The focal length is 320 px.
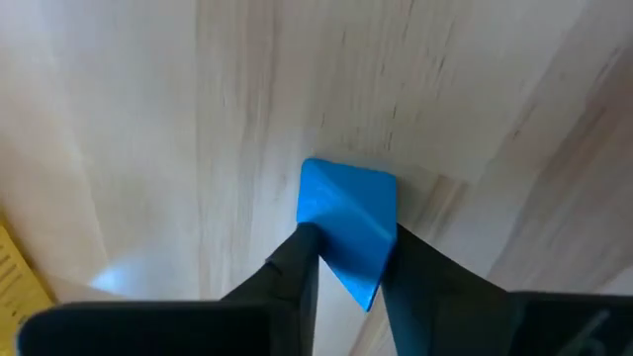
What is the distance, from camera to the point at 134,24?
0.083 m

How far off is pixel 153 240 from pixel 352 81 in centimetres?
10.2

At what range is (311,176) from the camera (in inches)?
3.68

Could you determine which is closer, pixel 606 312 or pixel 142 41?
pixel 606 312

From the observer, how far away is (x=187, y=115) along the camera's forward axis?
95 mm

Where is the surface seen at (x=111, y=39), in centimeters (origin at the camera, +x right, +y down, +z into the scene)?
(-5.6, -3.9, 8.6)

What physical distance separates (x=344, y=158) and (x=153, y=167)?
6.5 cm

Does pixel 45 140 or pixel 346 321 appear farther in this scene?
pixel 346 321

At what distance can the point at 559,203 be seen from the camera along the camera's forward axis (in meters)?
0.090

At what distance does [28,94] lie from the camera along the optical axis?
0.331 feet

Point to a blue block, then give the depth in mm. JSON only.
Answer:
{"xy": [345, 222], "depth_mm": 88}

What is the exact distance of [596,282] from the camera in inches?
4.05

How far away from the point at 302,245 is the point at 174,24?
0.066m

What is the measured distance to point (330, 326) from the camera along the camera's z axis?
140 mm

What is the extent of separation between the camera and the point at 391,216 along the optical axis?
0.083m

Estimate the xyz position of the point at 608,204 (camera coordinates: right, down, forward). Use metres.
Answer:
(0.080, 0.006, 0.088)

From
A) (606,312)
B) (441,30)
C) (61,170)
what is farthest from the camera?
(61,170)

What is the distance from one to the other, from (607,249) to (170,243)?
15.0 centimetres
